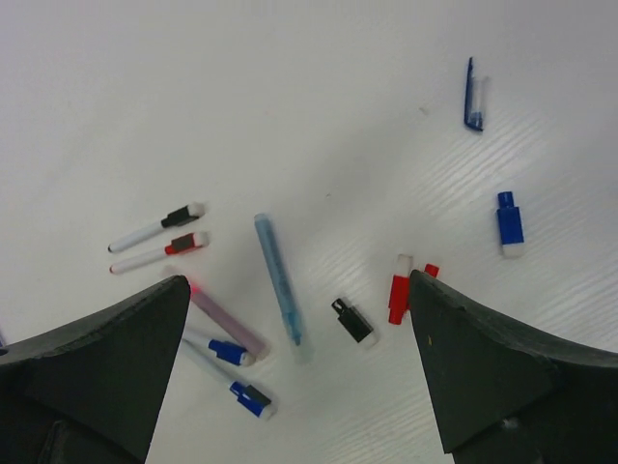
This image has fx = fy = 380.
Question: How far should the end effector advance along its axis to be level with the pen @ 291,314?
a) 60 mm b) 119 mm c) 235 mm
Answer: a

Question: how much left or right till im lined up with the pen @ 291,314
Answer: 10 mm to the left.

